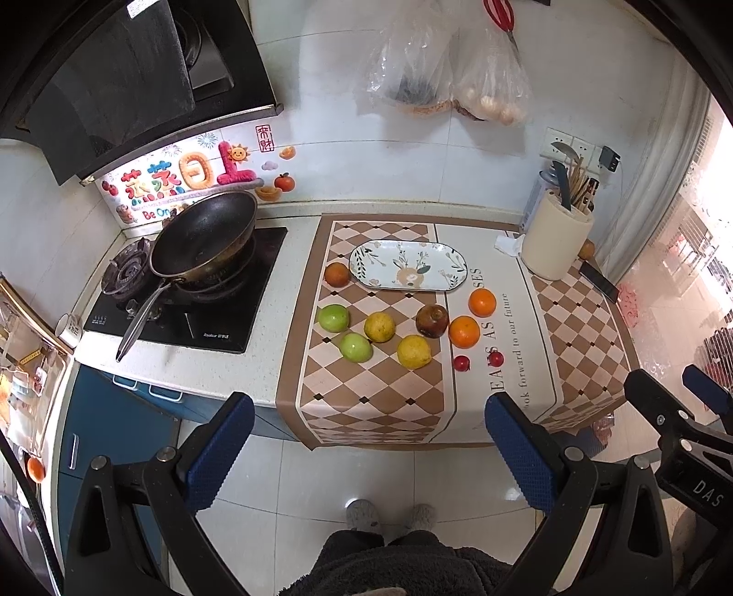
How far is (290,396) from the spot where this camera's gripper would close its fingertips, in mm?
407

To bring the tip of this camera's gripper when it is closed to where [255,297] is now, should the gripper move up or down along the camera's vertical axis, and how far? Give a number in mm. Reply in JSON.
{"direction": "up", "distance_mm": 65}

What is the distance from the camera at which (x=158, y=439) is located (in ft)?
3.141

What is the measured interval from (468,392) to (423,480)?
2.612 ft

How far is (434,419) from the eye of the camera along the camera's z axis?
490 millimetres

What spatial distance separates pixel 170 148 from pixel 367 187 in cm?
62.5

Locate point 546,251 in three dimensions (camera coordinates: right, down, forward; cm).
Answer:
(44.7, -14.7, 59.0)

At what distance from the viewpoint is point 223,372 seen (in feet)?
1.702

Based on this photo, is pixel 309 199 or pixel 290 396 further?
pixel 309 199

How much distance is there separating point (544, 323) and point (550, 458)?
615 mm

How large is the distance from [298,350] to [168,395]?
41.6 cm

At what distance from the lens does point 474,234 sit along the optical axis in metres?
0.744

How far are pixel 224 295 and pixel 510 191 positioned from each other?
832mm

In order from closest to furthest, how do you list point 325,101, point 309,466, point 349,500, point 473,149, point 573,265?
point 325,101 < point 473,149 < point 573,265 < point 349,500 < point 309,466

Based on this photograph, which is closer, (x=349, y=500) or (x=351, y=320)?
(x=351, y=320)

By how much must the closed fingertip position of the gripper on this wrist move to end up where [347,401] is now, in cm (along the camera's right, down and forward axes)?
(-3.6, 12.8, 35.5)

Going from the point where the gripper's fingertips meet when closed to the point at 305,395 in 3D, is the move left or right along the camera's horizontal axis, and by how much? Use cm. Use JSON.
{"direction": "left", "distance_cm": 11.4}

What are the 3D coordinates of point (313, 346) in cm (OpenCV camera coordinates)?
(-10.9, 7.1, 55.2)

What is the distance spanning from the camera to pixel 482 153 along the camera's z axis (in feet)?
2.005

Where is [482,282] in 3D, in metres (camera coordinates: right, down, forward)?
(0.276, -0.068, 0.640)

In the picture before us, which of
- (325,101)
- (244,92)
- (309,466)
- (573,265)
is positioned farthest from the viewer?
(309,466)

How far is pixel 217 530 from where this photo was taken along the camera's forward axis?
2.826 ft

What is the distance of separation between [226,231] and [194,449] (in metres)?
0.729

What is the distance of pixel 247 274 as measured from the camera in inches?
26.03

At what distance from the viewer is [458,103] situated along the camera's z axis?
0.480 metres

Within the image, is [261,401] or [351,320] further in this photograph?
[351,320]

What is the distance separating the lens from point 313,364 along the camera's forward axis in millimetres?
530
